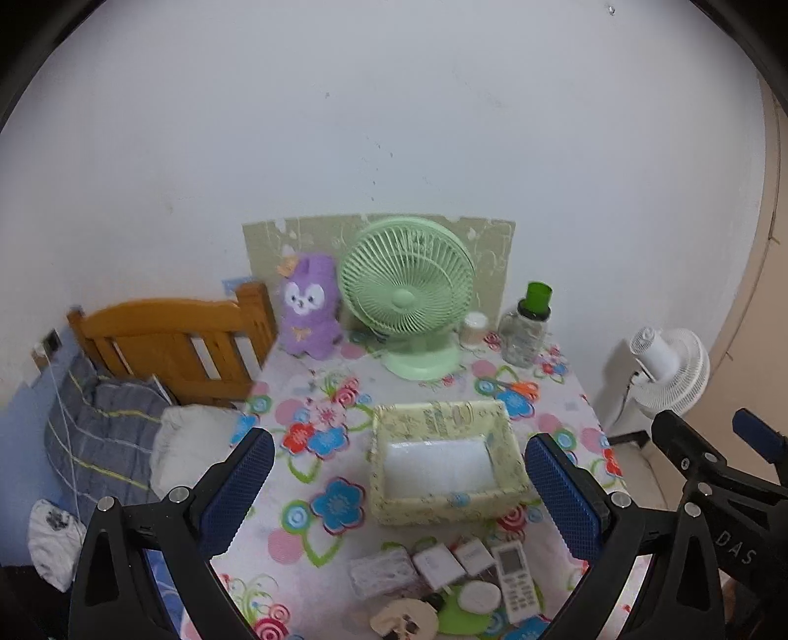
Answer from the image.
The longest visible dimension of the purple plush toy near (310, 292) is 8.7 inches.
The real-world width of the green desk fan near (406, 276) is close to 8.2 inches.
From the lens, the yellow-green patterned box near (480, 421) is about 17.7 inches away.
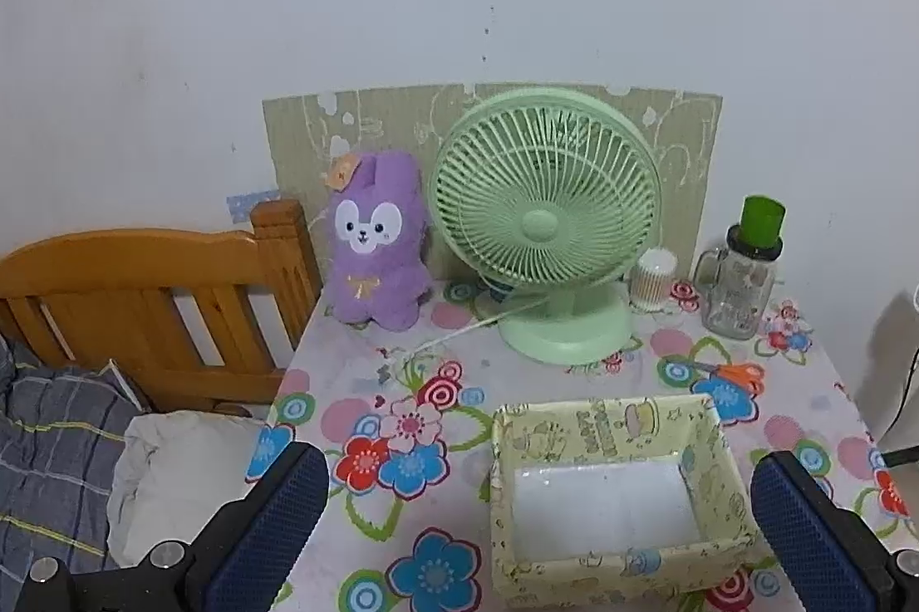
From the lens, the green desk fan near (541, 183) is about 16.5 inches away.
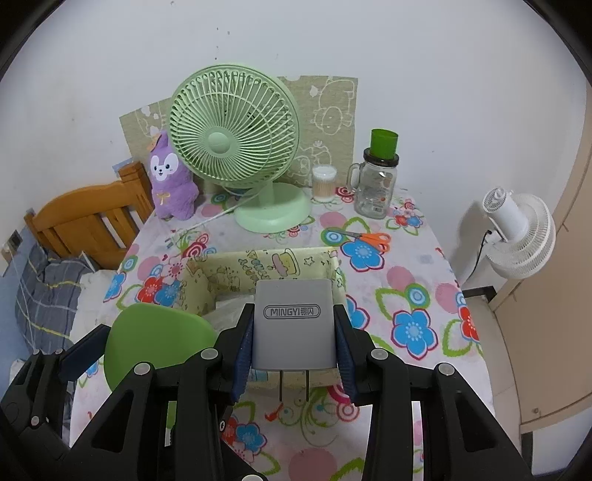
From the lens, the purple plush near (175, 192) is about 18.1 inches away.
